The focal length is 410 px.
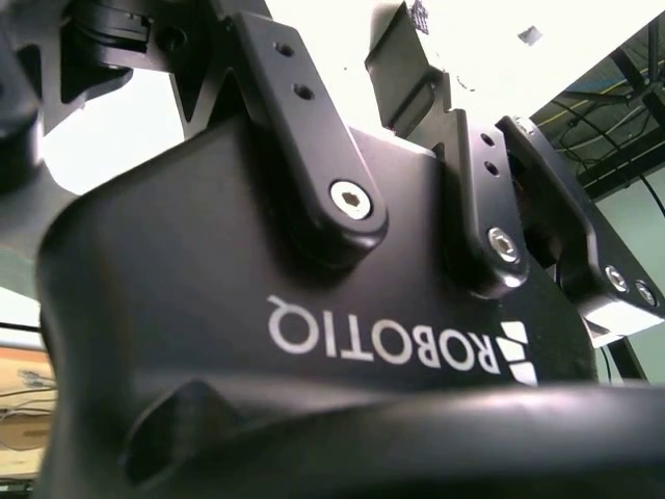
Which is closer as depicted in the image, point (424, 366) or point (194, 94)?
point (424, 366)

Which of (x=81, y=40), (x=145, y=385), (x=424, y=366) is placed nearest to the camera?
(x=145, y=385)

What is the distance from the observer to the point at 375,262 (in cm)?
8.0

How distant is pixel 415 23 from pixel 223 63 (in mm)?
96

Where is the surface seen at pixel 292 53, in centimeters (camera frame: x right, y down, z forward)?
(-0.9, -4.5, 9.5)

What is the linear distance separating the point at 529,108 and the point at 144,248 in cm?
19.6

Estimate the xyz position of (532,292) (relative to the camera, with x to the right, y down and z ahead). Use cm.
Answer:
(4.8, 1.1, 9.8)

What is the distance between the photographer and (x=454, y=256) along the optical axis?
8.8 centimetres

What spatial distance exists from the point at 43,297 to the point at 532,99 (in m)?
0.21

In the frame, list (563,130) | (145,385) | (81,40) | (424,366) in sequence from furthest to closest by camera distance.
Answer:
(563,130) > (81,40) > (424,366) > (145,385)

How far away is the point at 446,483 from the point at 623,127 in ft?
5.62

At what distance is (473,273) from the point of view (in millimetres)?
85

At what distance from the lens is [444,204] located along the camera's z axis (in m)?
0.10

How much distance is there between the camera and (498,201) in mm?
99

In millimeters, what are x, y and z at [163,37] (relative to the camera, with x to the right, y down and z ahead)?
(-47, -59, 114)

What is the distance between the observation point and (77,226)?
6.1 centimetres

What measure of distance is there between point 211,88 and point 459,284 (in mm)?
77

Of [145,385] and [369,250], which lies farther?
[369,250]

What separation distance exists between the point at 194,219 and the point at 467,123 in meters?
0.08

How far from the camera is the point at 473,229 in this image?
0.09m

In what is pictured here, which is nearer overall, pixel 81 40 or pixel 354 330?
pixel 354 330

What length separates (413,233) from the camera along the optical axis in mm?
89

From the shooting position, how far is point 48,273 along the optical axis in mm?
61
